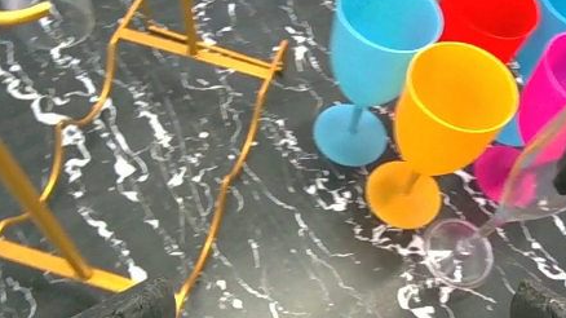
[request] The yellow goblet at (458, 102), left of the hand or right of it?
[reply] Looks like right.
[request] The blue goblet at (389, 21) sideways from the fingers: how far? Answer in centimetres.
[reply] 4 cm to the right.
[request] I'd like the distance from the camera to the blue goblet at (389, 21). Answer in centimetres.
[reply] I'd say 47 cm.
